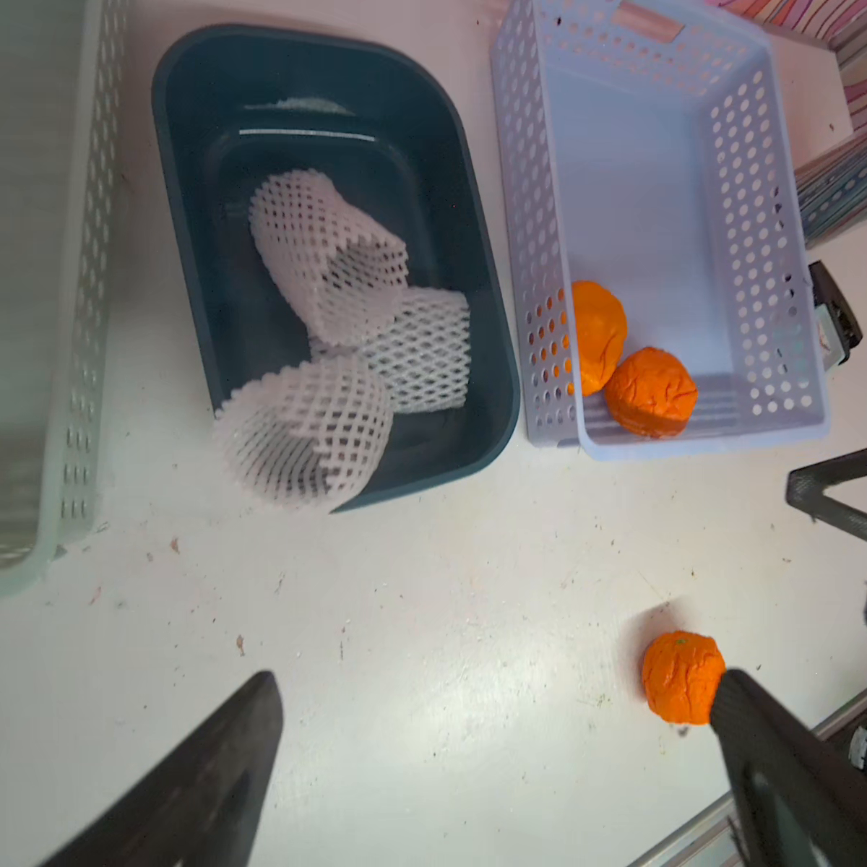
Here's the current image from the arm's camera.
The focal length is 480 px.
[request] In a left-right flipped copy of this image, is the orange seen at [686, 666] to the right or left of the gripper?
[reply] left
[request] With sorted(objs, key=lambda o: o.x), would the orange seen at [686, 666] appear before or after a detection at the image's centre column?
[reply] after
